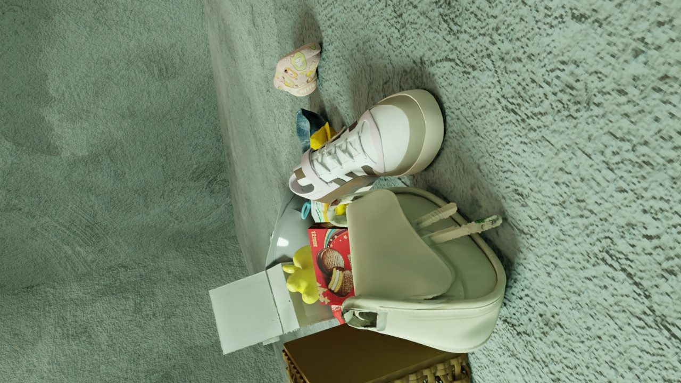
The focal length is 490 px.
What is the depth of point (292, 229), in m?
1.21
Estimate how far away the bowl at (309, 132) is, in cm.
103.8
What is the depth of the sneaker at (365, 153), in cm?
69.0
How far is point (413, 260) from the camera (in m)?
0.52
